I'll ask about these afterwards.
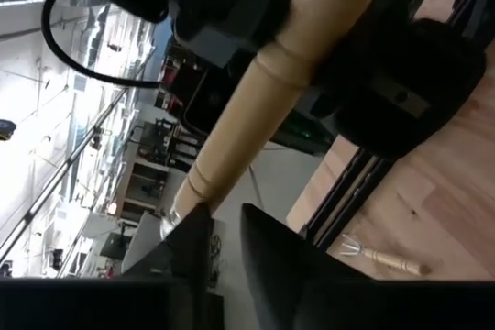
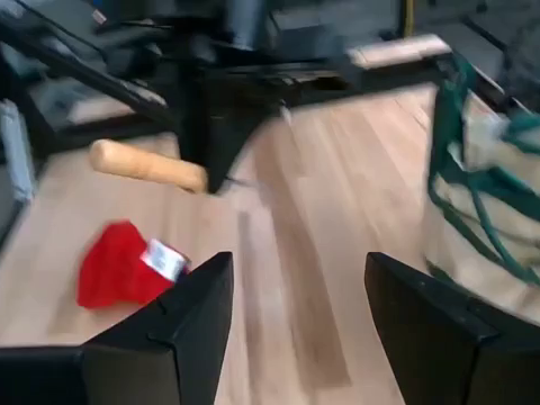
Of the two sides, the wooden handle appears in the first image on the right.
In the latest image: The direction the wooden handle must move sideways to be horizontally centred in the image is right.
